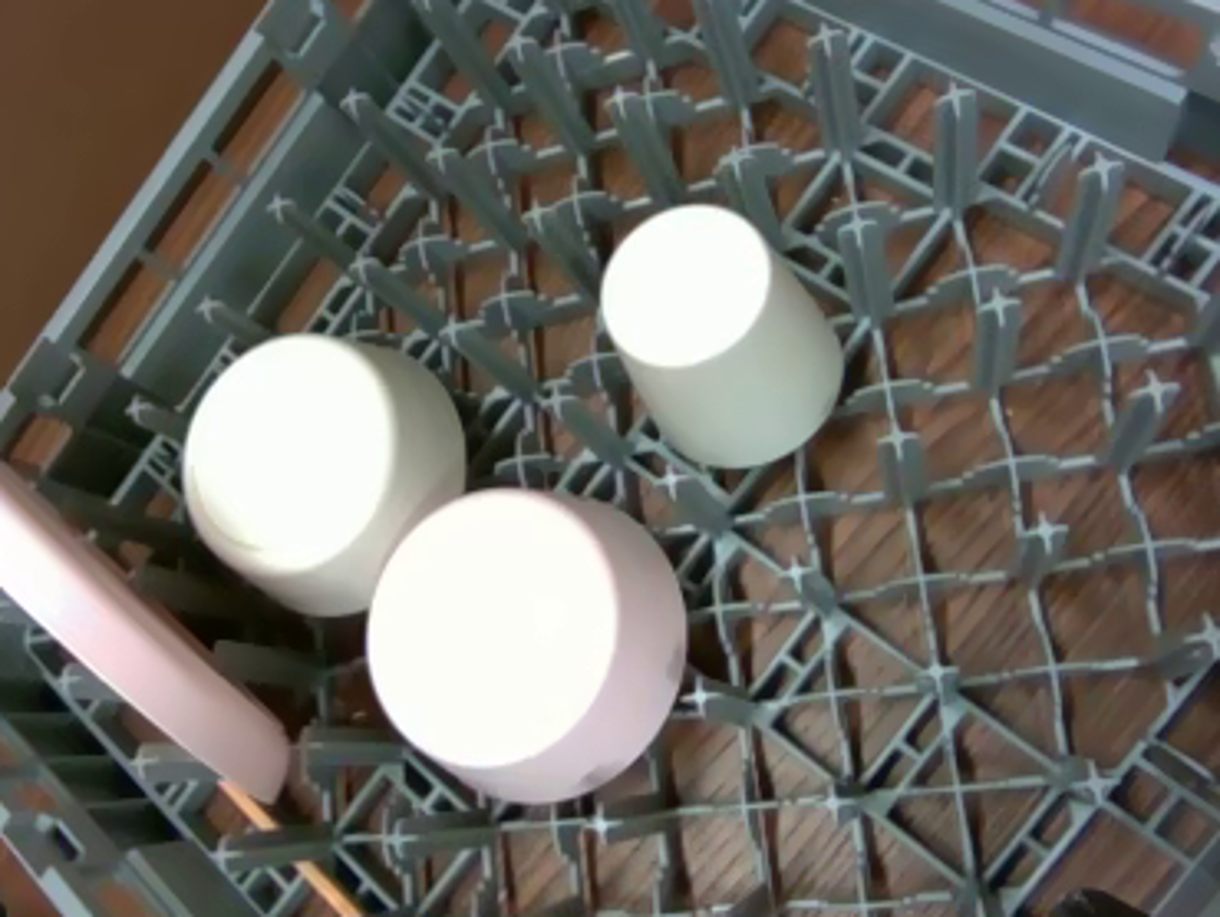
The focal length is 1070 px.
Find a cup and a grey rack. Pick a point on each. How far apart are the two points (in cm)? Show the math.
Cup: pixel (720, 331), depth ~ 33.9 cm
Grey rack: pixel (1205, 440), depth ~ 37.2 cm
Gap across the image ~ 17.9 cm
Depth gap = 37.2 - 33.9 = 3.3 cm
Total distance = sqrt(gap across the image**2 + depth gap**2) = sqrt(17.9**2 + 3.3**2) = 18.2 cm
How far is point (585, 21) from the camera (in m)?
0.500
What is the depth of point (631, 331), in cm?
35.2
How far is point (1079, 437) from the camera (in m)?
0.396
